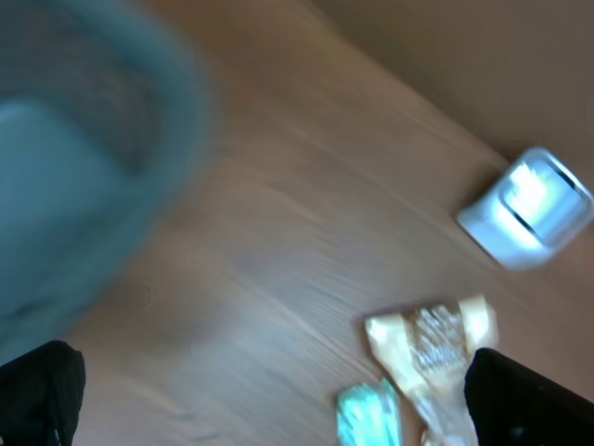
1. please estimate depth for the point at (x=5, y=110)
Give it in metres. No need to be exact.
0.44 m
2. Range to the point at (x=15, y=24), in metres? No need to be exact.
0.46 m
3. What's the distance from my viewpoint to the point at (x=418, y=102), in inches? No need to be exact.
24 in
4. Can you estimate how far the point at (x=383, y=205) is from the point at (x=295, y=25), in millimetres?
291 mm
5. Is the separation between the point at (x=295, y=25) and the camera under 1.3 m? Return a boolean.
True
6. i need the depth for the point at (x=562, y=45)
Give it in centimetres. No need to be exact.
47 cm
